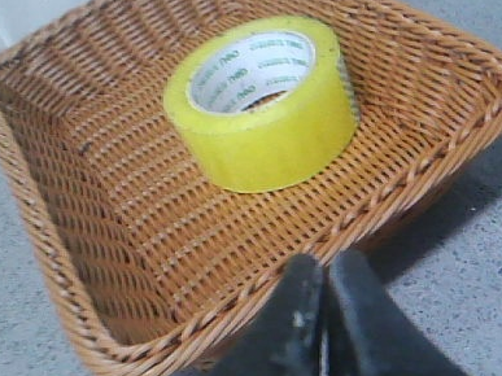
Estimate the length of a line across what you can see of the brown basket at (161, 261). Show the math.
Actual span ≈ 23.4 cm
Edges: (35, 248), (418, 12)
Span in pixels = √((418 - 35)² + (248 - 12)²) = 450 px
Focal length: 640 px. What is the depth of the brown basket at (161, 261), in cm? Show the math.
Distance = focal length · actual span / span in pixels = 640 · 23.4 / 450 = 33.3 cm
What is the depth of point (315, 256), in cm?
25.5
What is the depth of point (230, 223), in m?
0.35
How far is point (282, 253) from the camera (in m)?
0.33
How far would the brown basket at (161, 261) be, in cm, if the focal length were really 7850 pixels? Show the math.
Distance = focal length · actual span / span in pixels = 7850 · 23.4 / 450 = 408.2 cm
